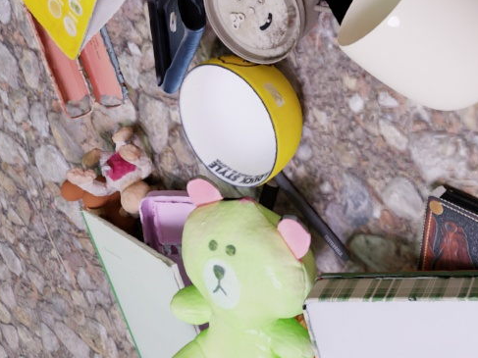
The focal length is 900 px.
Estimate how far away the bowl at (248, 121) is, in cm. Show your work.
Opposite edges: (235, 56), (235, 187)
Actual size ≈ 11.5 cm
Size in pixels = 187 − 56 = 131 px
Depth = focal length × actual size / size in pixels = 900 × 11.5 / 131 = 79.0 cm
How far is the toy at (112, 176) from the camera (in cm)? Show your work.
Opposite edges: (67, 171), (153, 170)
Actual size ≈ 9.3 cm
Size in pixels = √((153 − 67)² + (171 − 170)²) = 86 px
Depth = focal length × actual size / size in pixels = 900 × 9.3 / 86 = 97.3 cm
